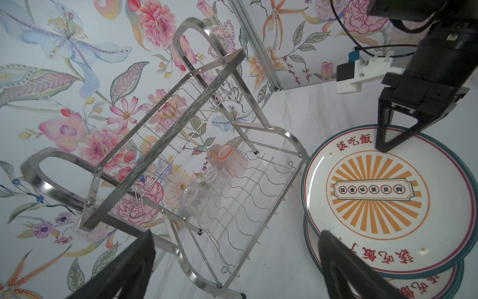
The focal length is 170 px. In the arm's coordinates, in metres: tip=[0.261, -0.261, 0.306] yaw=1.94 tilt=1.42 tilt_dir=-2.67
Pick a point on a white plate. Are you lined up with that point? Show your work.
White plate: pixel (394, 201)
Spot straight below the gripper: below the image
Gap right in the image: about 0.133 m
Gap up in the image: about 0.102 m
Image right, in the arm's axes = (cos(yaw), sin(yaw)) = (cos(1.94), sin(1.94)) = (-0.361, 0.933)
Image up, in the arm's axes = (-sin(yaw), cos(yaw)) = (-0.933, -0.361)
Move = gap right * image right + gap up * image up = 0.133 * (-0.361, 0.933) + 0.102 * (-0.933, -0.361) = (-0.143, 0.087) m
Goal = tip + move = (0.261, -0.261) + (-0.143, 0.087) = (0.118, -0.174) m
Distance to move = sqrt((-0.143)^2 + 0.087^2) = 0.167 m
Lined up (within 0.02 m)? 0.167 >= 0.02, so no
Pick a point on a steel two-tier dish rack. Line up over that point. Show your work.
Steel two-tier dish rack: pixel (224, 242)
Spot straight below the gripper: below the image
Gap right in the image: about -0.233 m
Gap up in the image: about 0.175 m
Image right, in the arm's axes = (cos(yaw), sin(yaw)) = (cos(1.94), sin(1.94)) = (-0.361, 0.933)
Image up, in the arm's axes = (-sin(yaw), cos(yaw)) = (-0.933, -0.361)
Move = gap right * image right + gap up * image up = -0.233 * (-0.361, 0.933) + 0.175 * (-0.933, -0.361) = (-0.079, -0.281) m
Goal = tip + move = (0.261, -0.261) + (-0.079, -0.281) = (0.182, -0.542) m
Distance to move = sqrt((-0.079)^2 + (-0.281)^2) = 0.292 m
Already lined up (within 0.02 m)? 0.292 >= 0.02, so no
